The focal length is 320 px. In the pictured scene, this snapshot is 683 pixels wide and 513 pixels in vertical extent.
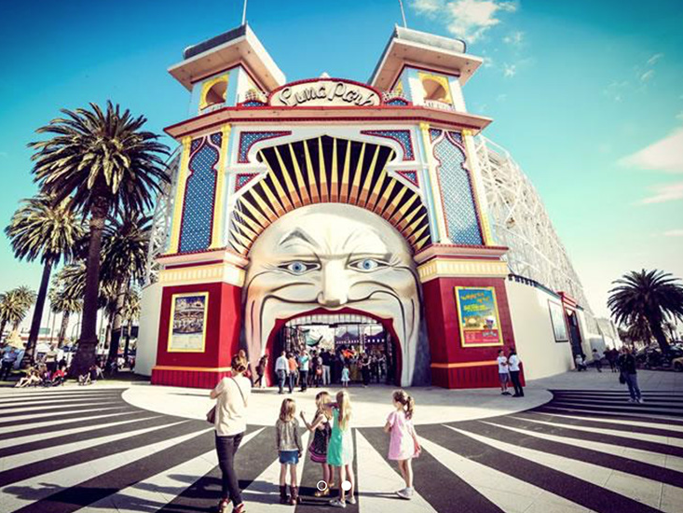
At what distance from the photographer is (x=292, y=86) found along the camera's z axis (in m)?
16.4

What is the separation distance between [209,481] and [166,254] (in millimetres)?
12793

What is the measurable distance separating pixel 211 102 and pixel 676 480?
946 inches

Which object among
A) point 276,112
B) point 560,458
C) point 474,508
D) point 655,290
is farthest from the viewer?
point 655,290

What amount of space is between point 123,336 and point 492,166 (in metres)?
50.3

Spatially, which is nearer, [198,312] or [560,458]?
[560,458]

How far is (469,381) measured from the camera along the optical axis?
1313 cm

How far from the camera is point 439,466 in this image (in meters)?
4.92

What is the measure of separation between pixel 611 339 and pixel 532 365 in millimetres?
40566

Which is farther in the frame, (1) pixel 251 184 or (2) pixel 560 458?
(1) pixel 251 184

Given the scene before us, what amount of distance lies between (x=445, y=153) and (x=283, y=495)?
1624 centimetres

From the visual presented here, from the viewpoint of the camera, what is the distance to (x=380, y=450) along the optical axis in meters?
5.71

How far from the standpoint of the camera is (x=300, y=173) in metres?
16.0

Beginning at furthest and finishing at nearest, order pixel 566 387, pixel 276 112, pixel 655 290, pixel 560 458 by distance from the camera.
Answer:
1. pixel 655 290
2. pixel 276 112
3. pixel 566 387
4. pixel 560 458

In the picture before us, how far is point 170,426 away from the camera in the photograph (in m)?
7.11

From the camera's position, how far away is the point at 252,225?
51.0 feet

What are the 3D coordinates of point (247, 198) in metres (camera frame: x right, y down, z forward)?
(-4.68, -2.89, 15.48)

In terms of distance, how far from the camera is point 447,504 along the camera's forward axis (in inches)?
148

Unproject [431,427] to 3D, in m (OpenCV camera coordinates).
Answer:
(2.02, 3.84, 7.16)

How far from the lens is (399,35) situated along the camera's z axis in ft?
62.7

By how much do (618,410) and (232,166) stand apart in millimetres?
16531

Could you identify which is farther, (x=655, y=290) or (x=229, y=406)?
(x=655, y=290)

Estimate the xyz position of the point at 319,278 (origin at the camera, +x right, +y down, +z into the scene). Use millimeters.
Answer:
(-1040, 989, 14302)
